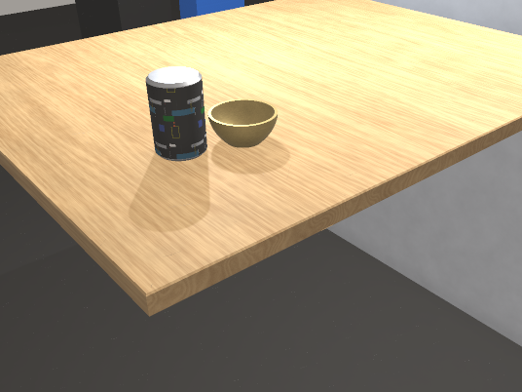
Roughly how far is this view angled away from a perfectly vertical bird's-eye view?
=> roughly 60 deg
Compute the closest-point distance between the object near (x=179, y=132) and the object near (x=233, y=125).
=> roughly 0.007 m
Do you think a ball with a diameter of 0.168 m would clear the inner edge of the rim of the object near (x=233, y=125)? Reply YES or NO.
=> NO
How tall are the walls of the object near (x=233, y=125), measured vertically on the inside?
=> roughly 0.041 m
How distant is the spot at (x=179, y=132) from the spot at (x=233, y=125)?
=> roughly 0.074 m
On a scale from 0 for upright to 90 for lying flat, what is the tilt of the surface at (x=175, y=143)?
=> roughly 0 deg
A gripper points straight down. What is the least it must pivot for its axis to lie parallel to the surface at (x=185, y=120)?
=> roughly 0 deg
